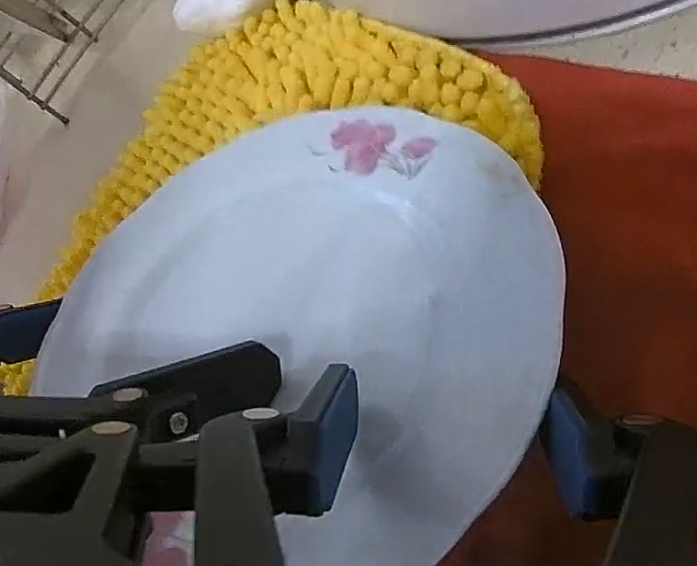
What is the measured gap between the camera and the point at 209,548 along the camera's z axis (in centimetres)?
6.7

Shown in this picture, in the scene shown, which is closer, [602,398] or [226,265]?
[602,398]

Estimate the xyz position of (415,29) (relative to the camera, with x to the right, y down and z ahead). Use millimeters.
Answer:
(23, -93, 240)

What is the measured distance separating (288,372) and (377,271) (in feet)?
0.114

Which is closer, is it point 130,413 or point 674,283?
point 130,413

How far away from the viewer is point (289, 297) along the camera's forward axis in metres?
0.183

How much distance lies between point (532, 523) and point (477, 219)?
3.20 inches

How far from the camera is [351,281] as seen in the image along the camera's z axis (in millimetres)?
173

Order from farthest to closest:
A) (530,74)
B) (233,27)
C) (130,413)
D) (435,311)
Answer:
(233,27) → (530,74) → (435,311) → (130,413)

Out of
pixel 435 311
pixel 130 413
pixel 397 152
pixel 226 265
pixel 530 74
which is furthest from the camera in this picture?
pixel 530 74

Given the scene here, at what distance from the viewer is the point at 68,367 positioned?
20.2cm

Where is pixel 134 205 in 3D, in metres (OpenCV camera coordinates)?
(-0.101, -0.035, 0.308)

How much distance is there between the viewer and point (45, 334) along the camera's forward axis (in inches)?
8.32

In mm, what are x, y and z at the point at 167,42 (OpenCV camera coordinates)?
(-117, -148, 403)

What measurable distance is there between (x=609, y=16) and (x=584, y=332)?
0.106 meters

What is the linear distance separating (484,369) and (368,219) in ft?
0.185

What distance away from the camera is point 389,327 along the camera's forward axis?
160 mm

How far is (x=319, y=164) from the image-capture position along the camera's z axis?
0.190 metres

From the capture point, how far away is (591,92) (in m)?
0.207

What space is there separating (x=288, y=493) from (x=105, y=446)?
2.8cm

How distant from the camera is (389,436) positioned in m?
0.147

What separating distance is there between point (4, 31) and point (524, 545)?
421mm
